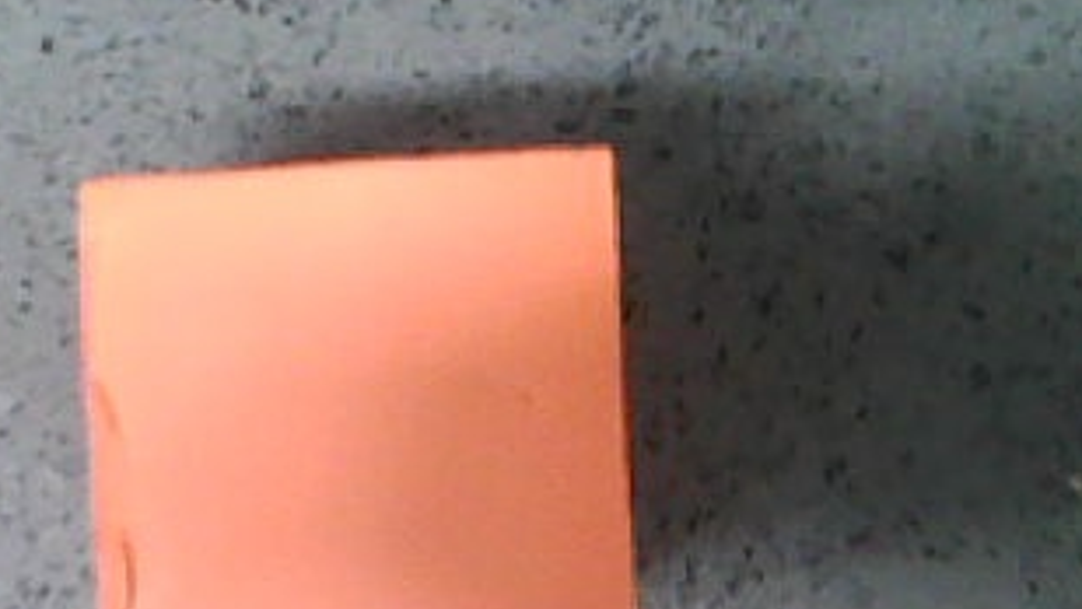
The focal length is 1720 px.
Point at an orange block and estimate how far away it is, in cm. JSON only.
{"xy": [358, 369], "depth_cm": 19.4}
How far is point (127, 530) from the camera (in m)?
0.194
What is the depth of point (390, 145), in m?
0.255
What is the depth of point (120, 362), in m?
0.195
